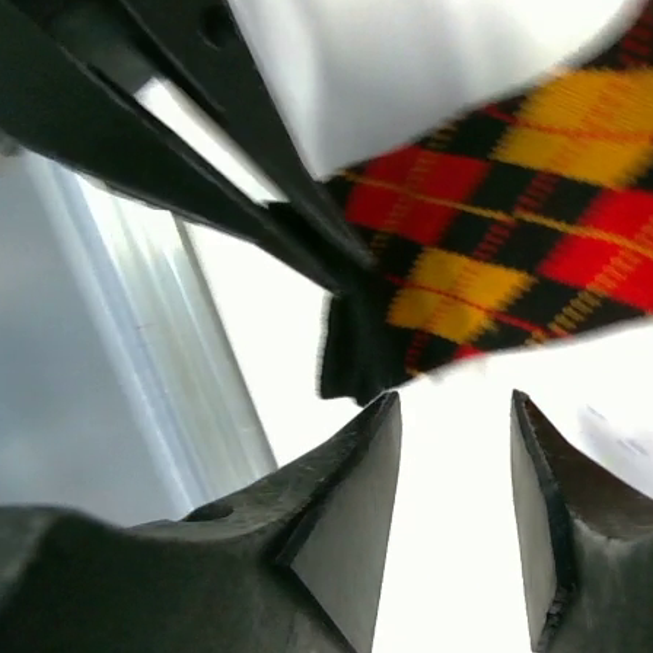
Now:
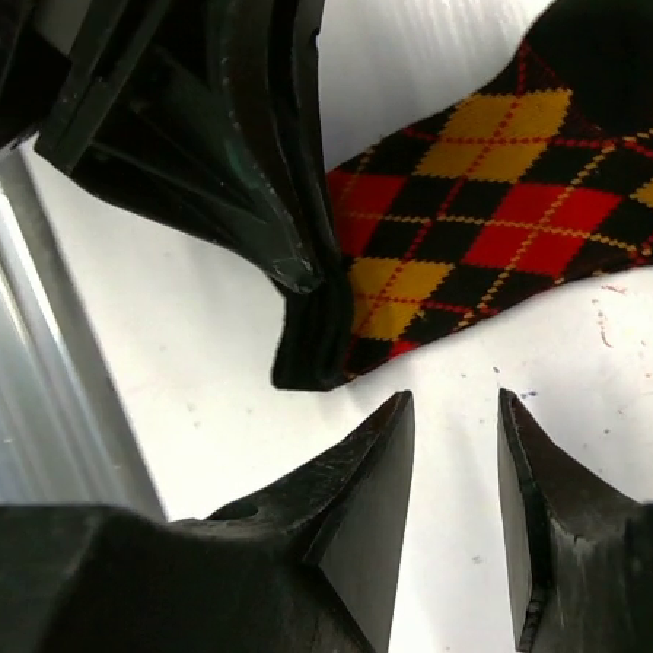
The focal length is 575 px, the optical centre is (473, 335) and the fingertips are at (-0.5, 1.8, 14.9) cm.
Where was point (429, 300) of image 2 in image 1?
[494, 310]
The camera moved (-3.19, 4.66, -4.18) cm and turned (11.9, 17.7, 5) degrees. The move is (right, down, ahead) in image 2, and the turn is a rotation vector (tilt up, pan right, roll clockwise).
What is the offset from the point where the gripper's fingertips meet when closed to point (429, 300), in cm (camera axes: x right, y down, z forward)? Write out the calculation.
In image 1: (494, 310)
Lens distortion: small
Without the rotation = (494, 310) rotated by (-11.9, -17.7, -5) degrees = (314, 439)
Shift in y = 439 - 300 = 139 px
Pixels from centre = 439 - 335 = 104 px
Depth = (focal length * move down - pixels from centre * move ahead) / shift = (575 * 4.66 - 104 * (-4.18)) / 139 = (2679.5 - (-434.72)) / 139 = 3114.22 / 139 = 22.4 cm
Right of the camera = (x - centre x) * depth / focal length = (429 - 473) * 22.4 / 575 = -1.7 cm
Down from the camera = (y - centre y) * depth / focal length = (300 - 335) * 22.4 / 575 = -1.4 cm
Offset = (right, down, depth) - fingertips = (-1.7, -1.4, 22.4) - (-0.5, 1.8, 14.9) = (-1.2, -3.2, 7.5) cm
Between the fingers? no
